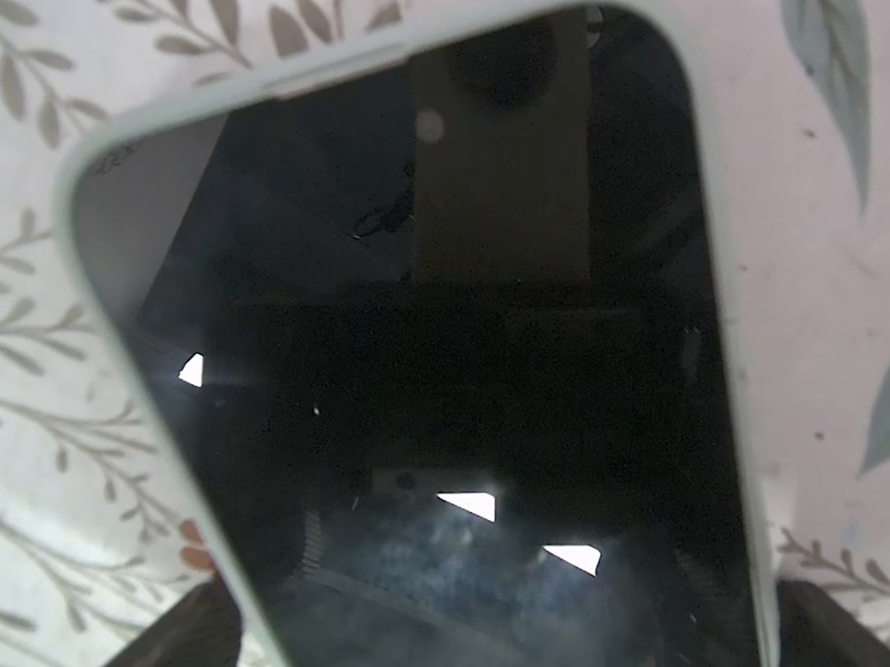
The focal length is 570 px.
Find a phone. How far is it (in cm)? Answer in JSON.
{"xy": [390, 248], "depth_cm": 7.2}
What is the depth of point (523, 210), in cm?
7.1
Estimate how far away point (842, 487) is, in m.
0.083
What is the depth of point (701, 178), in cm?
7.0
